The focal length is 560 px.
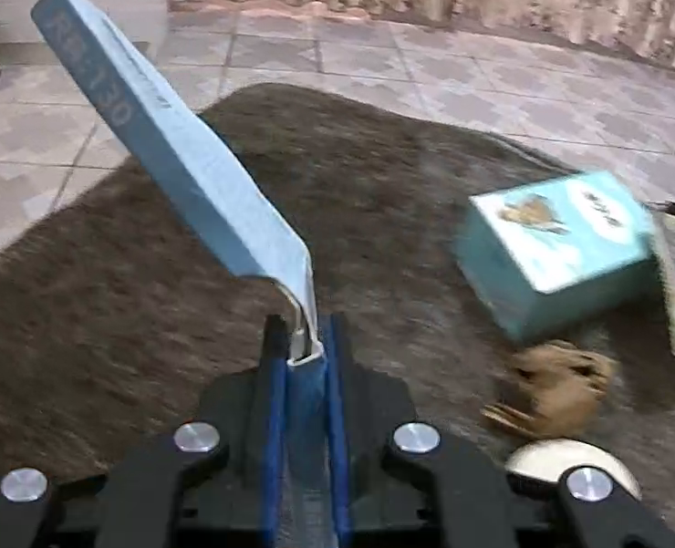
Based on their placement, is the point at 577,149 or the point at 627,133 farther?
the point at 627,133

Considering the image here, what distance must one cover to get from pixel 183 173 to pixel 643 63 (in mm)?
2852

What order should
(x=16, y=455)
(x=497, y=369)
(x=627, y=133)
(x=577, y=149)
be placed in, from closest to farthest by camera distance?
(x=16, y=455)
(x=497, y=369)
(x=577, y=149)
(x=627, y=133)

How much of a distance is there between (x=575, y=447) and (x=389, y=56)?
1841 millimetres

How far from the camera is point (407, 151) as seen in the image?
0.397 metres

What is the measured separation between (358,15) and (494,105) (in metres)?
0.789

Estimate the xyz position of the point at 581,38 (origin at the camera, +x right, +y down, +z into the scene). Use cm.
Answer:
(113.9, -102.9, 223.9)

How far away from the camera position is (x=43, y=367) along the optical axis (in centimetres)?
23.7

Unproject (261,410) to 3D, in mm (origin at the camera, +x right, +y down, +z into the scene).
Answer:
(-12, 22, 87)

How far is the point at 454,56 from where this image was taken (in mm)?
1961

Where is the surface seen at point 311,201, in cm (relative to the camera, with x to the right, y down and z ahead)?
(-1.6, -4.5, 34.8)

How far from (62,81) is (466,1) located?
1.619 metres

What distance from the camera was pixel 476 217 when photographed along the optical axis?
0.983 ft

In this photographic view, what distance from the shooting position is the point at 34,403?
0.223 m

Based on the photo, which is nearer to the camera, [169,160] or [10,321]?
[169,160]

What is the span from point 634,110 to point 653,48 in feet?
2.288

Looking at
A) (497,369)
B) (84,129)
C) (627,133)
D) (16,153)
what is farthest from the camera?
(627,133)

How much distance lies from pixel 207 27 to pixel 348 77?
60.2 cm

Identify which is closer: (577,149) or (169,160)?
(169,160)

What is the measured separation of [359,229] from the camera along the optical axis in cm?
33.8

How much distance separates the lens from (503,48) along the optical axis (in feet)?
6.948

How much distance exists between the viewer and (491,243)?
29.1 centimetres

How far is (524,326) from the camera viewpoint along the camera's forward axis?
11.10 inches
